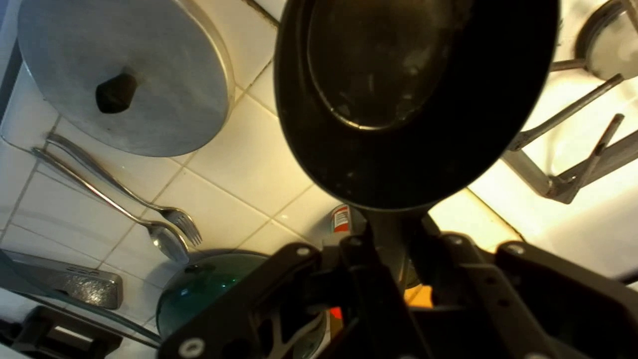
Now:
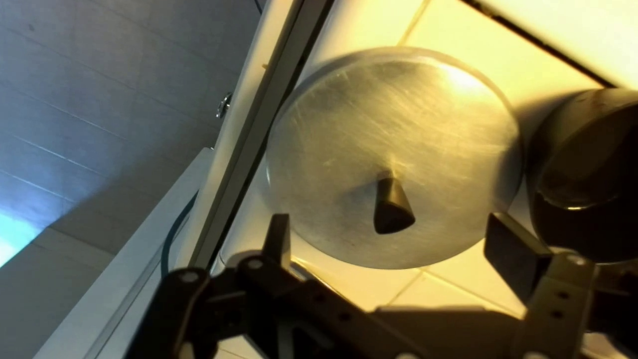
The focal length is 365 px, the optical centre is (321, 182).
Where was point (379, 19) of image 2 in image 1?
out of view
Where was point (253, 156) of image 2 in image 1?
hidden
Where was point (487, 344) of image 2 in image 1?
on the gripper
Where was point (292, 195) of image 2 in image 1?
[47, 76]
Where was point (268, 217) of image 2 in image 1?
[42, 97]
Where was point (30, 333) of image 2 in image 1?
out of view
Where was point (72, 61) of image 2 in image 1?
out of view
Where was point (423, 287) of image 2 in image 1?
[185, 180]
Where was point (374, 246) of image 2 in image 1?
[126, 133]
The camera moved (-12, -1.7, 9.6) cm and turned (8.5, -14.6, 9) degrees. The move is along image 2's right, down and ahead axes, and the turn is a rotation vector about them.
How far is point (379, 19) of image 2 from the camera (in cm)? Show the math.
Match in image 1: out of view, so can't triangulate
Estimated depth ≈ 19.5 cm
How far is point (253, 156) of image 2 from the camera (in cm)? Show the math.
Match in image 1: hidden, so can't triangulate
Estimated depth ≈ 31.4 cm
